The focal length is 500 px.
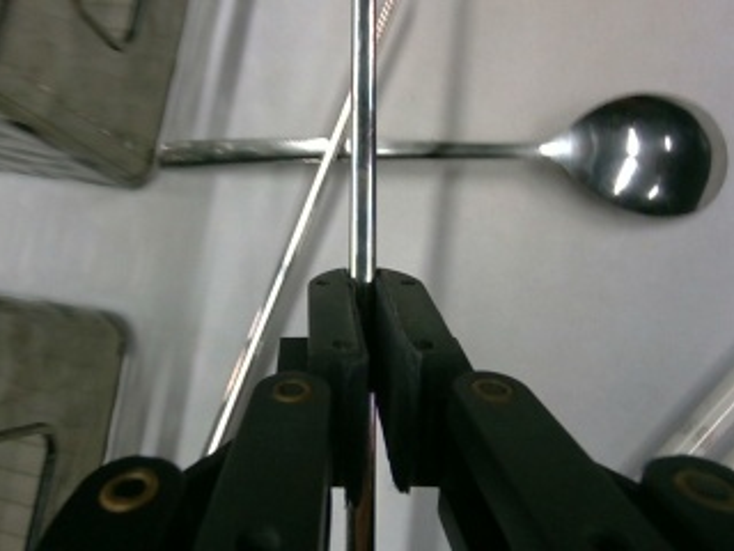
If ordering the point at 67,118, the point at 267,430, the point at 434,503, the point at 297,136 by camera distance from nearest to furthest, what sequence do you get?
the point at 267,430 → the point at 67,118 → the point at 434,503 → the point at 297,136

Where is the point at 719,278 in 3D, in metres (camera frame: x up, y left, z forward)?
(-0.001, -0.104, 0.157)

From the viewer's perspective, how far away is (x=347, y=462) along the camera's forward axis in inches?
2.99

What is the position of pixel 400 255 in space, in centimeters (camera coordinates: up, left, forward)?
(0.6, -1.1, 16.6)

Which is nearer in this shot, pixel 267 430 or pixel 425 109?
pixel 267 430

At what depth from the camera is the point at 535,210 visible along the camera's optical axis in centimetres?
16.4

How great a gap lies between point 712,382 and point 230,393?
5.78 inches

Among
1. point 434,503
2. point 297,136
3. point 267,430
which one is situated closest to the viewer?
point 267,430

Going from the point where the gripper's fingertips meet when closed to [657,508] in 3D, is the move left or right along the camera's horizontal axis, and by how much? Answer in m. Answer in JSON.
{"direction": "right", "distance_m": 0.032}

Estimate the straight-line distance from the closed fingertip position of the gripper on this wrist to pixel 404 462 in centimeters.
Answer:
4.4

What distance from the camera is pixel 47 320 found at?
0.128m

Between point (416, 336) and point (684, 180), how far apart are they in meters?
0.121

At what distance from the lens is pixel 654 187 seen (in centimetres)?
15.6

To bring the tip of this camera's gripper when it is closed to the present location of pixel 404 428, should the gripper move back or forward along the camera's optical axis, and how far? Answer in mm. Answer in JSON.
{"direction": "back", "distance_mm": 38}

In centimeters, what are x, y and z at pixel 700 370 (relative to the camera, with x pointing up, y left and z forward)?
(-2.8, -9.7, 15.4)

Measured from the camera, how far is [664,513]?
5.5 cm

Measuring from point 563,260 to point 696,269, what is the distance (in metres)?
0.038

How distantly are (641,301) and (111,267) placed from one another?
0.177 meters

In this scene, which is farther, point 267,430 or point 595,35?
point 595,35

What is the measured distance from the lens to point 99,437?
0.155m

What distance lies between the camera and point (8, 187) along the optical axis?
7.16 inches

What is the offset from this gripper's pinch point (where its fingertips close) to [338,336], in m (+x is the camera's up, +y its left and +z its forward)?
(-0.002, 0.004, -0.034)

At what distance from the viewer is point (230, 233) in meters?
0.172

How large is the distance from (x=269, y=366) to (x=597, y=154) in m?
0.121

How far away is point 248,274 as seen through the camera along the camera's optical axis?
0.170 meters

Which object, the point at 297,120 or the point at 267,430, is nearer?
the point at 267,430

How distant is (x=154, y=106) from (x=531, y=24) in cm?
13.1
